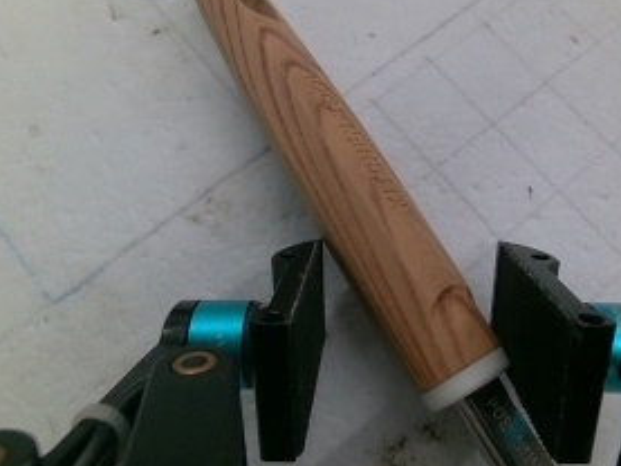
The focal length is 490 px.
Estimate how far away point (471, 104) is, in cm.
12.4
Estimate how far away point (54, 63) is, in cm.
12.5
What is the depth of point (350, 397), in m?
0.10
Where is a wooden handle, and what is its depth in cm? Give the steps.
Location: (391, 254)
Opposite edges: (306, 193), (374, 150)
Size in pixels = √((374 - 306)² + (193 - 150)²) = 80 px
Real size ≈ 1.4 cm
Distance from the camera = focal length × real size / size in pixels = 490 × 1.4 / 80 = 8.6 cm
